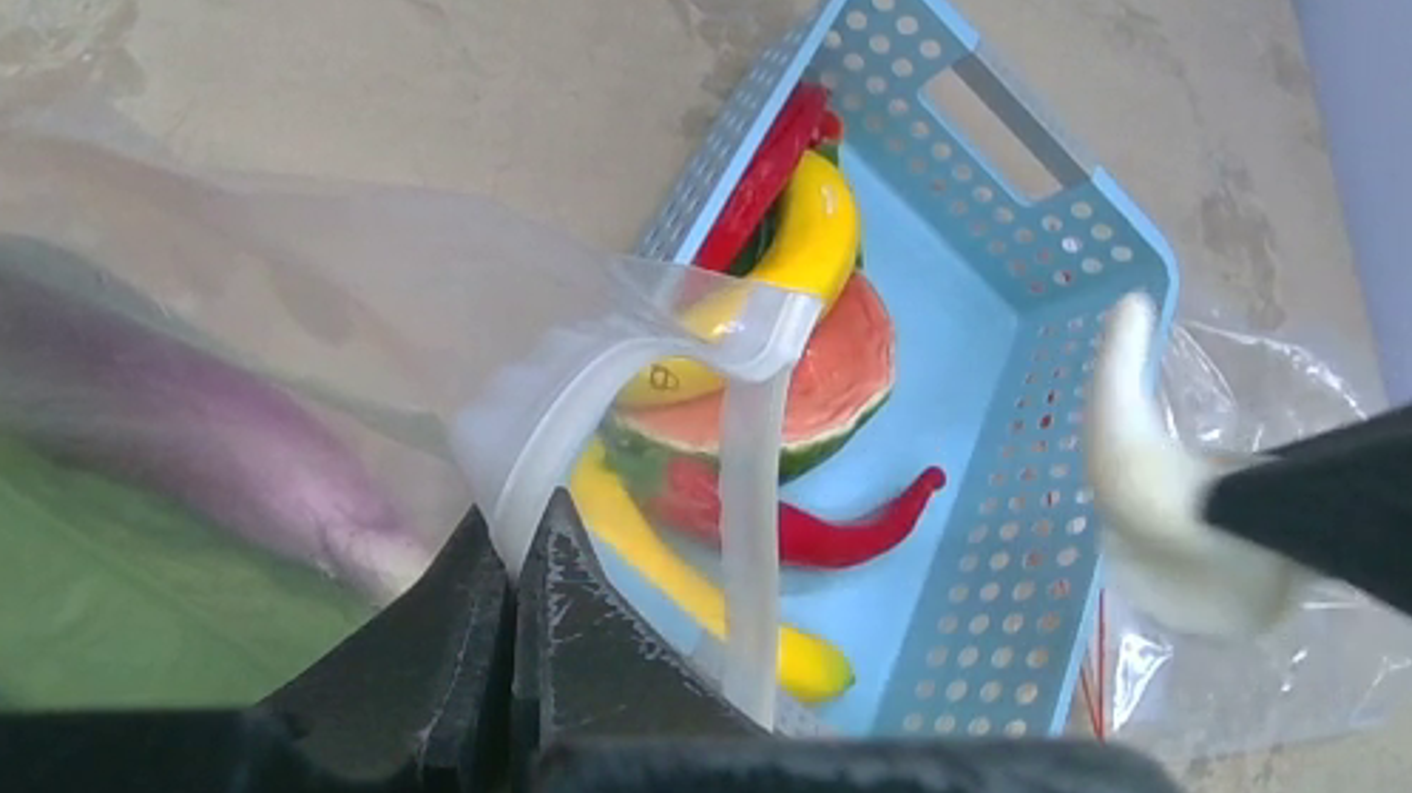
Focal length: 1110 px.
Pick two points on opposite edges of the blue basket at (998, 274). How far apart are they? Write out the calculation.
Physical size ≈ 26.7 cm
Edges: (813, 13), (1073, 683)
Size in pixels = √((1073 - 813)² + (683 - 13)²) = 719 px
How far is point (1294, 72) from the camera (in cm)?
79.7
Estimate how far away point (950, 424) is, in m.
0.51
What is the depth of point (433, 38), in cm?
42.5
